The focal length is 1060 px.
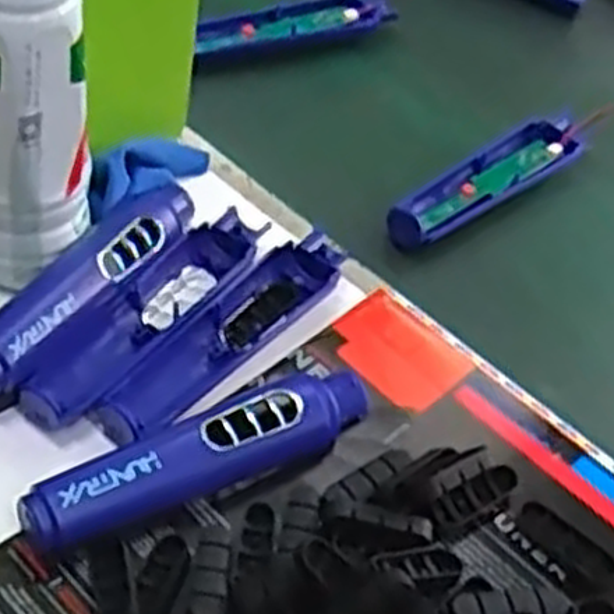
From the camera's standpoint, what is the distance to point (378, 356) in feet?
1.782

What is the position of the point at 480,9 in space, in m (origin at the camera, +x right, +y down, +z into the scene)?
(0.136, -0.235, 0.881)

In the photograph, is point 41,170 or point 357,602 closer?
point 357,602

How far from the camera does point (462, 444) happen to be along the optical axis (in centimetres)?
50.3

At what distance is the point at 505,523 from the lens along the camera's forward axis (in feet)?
1.610

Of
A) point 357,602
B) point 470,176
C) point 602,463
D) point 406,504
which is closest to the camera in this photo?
point 357,602

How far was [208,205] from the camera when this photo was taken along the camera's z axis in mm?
628

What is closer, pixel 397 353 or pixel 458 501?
pixel 458 501

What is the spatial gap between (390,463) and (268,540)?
7.1 cm

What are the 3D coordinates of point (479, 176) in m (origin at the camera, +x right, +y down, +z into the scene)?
(0.105, -0.079, 0.672)

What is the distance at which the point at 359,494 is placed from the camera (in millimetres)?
472

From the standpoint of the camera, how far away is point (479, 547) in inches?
19.04

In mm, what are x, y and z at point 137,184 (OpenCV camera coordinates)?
(-93, -67, 580)

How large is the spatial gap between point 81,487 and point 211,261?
17.5 centimetres

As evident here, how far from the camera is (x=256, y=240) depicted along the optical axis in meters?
0.572

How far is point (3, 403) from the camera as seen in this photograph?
0.479m

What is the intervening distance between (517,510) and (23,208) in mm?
272

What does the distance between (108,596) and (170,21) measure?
321 millimetres

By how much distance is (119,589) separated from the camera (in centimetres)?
43.0

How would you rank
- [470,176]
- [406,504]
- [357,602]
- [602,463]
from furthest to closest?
1. [470,176]
2. [602,463]
3. [406,504]
4. [357,602]

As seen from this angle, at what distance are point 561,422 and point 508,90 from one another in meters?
0.399

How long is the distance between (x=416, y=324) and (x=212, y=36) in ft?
0.931
